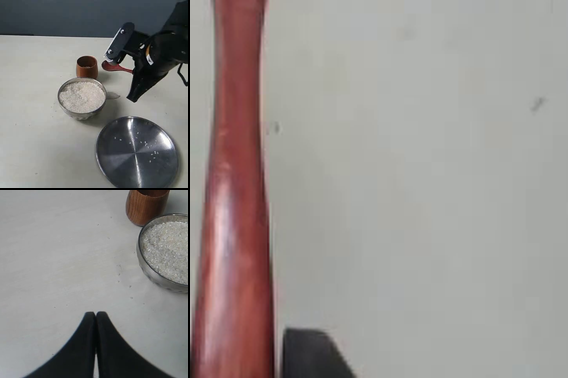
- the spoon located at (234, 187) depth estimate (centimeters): 11
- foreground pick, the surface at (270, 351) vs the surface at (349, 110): surface at (270, 351)
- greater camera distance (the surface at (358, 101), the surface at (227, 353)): surface at (358, 101)
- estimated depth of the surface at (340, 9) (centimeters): 32
